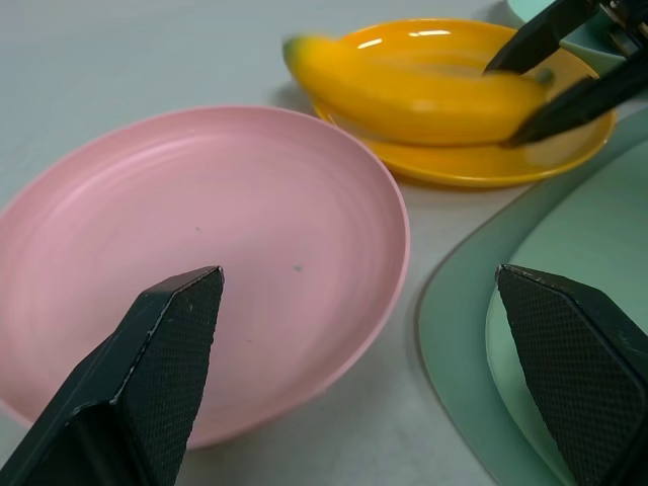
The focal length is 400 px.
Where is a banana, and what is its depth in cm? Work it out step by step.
Position in the image: (439, 105)
Endpoints: (293, 75), (521, 121)
Size in pixels = √((521 − 293)² + (121 − 75)²) = 233 px
Real size ≈ 14.2 cm
Depth = focal length × real size ÷ size in pixels = 400 × 14.2 ÷ 233 = 24.4 cm
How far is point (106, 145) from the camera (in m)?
0.23
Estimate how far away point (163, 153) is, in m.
0.25
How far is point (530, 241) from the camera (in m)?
0.20
